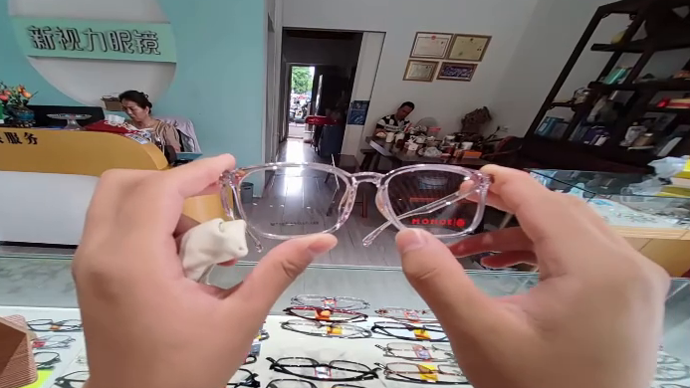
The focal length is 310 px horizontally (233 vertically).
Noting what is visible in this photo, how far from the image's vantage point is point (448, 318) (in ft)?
0.404

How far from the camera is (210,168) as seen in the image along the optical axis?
13.5 cm

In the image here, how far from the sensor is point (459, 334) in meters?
0.121

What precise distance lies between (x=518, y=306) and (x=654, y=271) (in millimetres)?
47

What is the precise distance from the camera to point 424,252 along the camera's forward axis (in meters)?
0.140

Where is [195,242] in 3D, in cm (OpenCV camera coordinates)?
(-5.9, 2.4, 11.2)

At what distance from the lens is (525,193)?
0.535 ft

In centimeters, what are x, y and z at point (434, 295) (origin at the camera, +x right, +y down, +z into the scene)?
(3.6, 5.5, 12.7)

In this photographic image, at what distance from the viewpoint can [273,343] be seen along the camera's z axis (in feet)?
2.014

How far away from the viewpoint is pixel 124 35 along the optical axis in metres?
2.607

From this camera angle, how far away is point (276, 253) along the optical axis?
0.432 feet

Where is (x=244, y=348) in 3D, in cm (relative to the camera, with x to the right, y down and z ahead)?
(-4.1, 8.4, 11.0)

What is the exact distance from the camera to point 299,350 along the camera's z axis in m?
0.613
